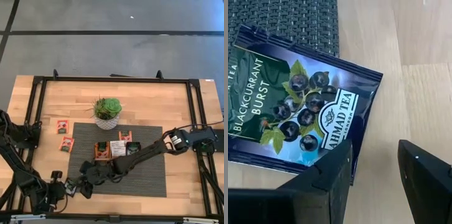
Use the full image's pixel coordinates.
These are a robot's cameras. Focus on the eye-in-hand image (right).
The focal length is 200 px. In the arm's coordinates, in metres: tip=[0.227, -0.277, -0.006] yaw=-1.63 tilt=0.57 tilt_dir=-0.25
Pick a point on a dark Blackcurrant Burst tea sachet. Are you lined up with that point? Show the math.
Dark Blackcurrant Burst tea sachet: at (289, 108)
Where the gripper would land: (368, 149)
Error right in the picture ≈ -0.042 m
Error up in the picture ≈ 0.019 m
Picture right, in the arm's axes = (cos(yaw), sin(yaw)) = (cos(-1.63), sin(-1.63)) = (-0.059, -0.998)
Picture up, in the arm's axes = (-sin(yaw), cos(yaw)) = (0.998, -0.059)
Move = error right × picture right + error up × picture up = -0.042 × (-0.059, -0.998) + 0.019 × (0.998, -0.059) = (0.021, 0.041) m
Goal = tip + move = (0.227, -0.277) + (0.021, 0.041) = (0.248, -0.236) m
Distance to move = √(0.021² + 0.041²) = 0.046 m
Lined up (within 0.02 m)? 0.046 ≥ 0.02, so no
